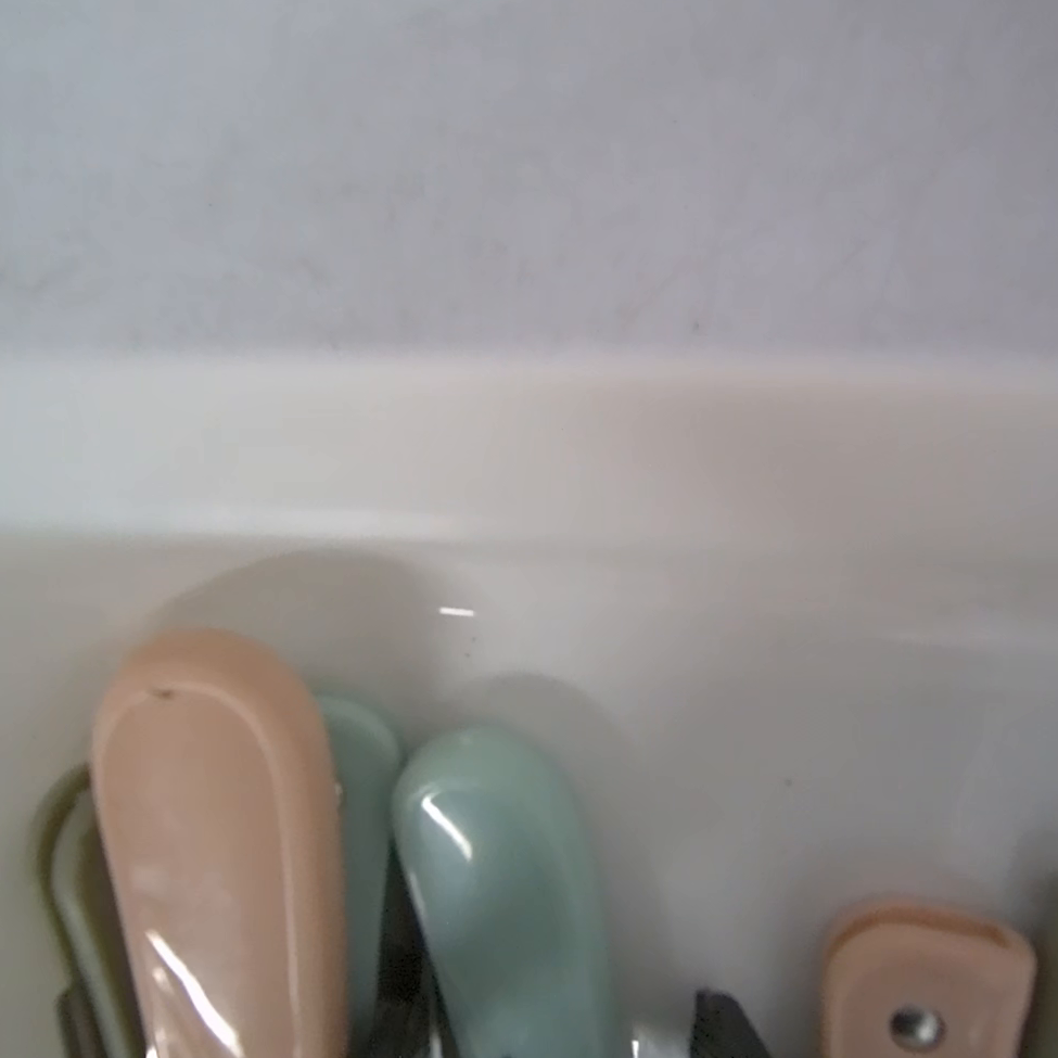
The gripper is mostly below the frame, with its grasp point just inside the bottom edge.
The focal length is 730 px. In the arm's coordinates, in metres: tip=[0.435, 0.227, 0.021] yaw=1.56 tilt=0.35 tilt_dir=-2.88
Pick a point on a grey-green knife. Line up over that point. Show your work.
Grey-green knife: at (501, 880)
Where the gripper would land: (564, 1044)
Offset right in the picture ~ -0.007 m
Offset up in the picture ~ 0.025 m
Picture right, in the arm's axes = (cos(yaw), sin(yaw)) = (cos(1.56), sin(1.56)) = (0.011, 1.000)
Picture up, in the arm's axes = (-sin(yaw), cos(yaw)) = (-1.000, 0.011)
Move = offset right * picture right + offset up * picture up = -0.007 * (0.011, 1.000) + 0.025 * (-1.000, 0.011) = (-0.025, -0.007) m
Target = tip + move = (0.435, 0.227) + (-0.025, -0.007) = (0.410, 0.220) m
Length of the move = sqrt((-0.025)**2 + (-0.007)**2) = 0.026 m
Lined up before the move (within 0.02 m)? 0.026 >= 0.02, so no
